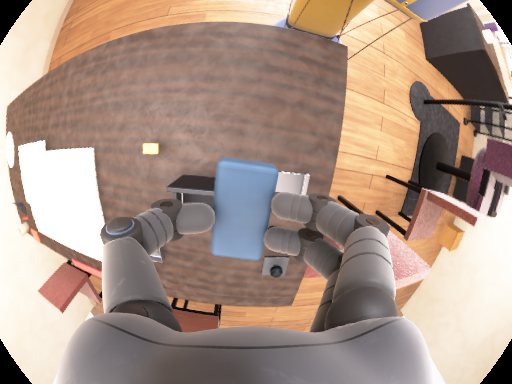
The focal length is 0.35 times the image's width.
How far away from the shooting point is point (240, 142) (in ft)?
1.510

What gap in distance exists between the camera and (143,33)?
1.037 ft

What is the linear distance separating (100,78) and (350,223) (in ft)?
2.466

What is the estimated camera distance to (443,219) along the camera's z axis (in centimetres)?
163.4

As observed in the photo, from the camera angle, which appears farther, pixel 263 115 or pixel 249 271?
pixel 249 271

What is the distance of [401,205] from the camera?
146.1 centimetres

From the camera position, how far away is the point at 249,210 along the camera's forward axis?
0.140m

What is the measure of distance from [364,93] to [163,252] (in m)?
1.672

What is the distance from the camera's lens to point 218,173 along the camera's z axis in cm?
13.0

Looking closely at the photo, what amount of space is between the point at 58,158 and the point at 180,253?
685mm

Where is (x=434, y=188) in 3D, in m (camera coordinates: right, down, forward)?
(2.134, -0.042, 1.357)

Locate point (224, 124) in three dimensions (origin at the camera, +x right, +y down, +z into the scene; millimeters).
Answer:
(-83, -178, 442)

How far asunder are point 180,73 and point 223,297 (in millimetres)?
826

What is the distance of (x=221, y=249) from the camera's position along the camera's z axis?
152 mm

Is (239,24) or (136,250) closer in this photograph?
(136,250)

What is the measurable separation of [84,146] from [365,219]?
0.784 metres

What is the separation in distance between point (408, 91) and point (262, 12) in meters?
1.494

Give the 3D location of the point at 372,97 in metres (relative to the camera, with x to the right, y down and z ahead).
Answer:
(0.966, -0.783, 1.106)

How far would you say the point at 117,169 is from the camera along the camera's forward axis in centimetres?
45.8

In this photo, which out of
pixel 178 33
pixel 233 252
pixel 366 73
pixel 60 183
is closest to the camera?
pixel 233 252

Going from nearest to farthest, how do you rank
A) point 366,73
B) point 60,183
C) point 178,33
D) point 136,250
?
1. point 136,250
2. point 178,33
3. point 60,183
4. point 366,73

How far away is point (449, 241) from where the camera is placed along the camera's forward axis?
4.933 ft

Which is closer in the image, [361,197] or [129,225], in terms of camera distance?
[129,225]
